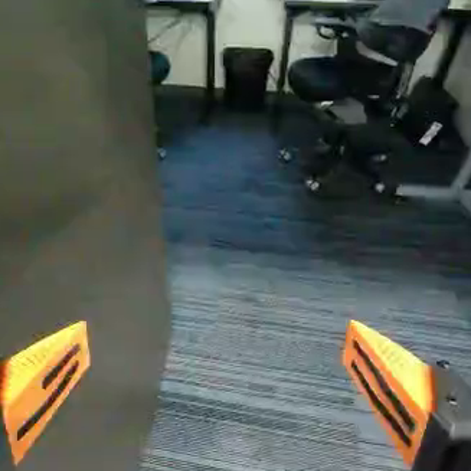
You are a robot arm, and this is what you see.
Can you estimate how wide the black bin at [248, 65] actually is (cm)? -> Something like 31.3cm.
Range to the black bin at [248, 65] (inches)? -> Roughly 97.9in from the viewpoint.
